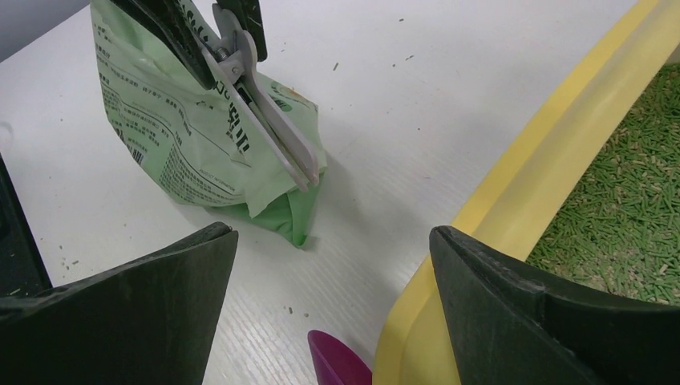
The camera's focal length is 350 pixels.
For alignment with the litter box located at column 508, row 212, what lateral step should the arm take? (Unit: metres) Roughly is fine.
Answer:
Right 0.08 m.
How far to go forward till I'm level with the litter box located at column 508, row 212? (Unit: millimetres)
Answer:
6 mm.
